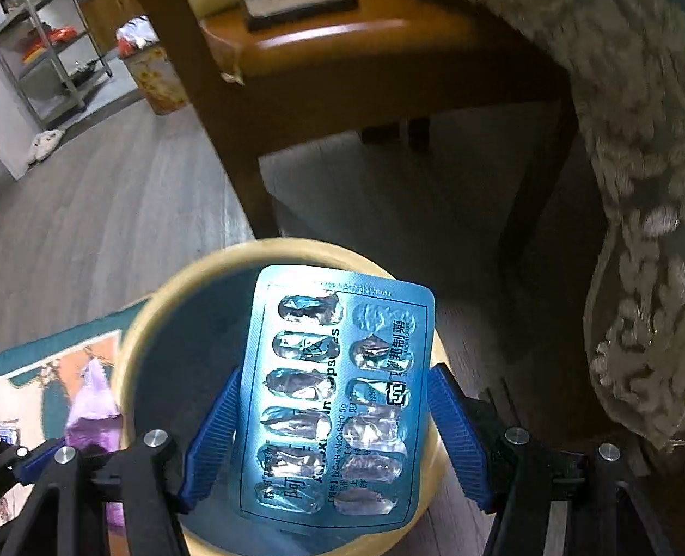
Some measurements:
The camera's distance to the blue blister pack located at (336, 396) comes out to 10.7cm.
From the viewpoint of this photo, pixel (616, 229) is 13.7cm away.
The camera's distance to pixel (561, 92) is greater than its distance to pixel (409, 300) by 8.9cm.
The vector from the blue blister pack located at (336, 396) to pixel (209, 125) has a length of 18.4cm.
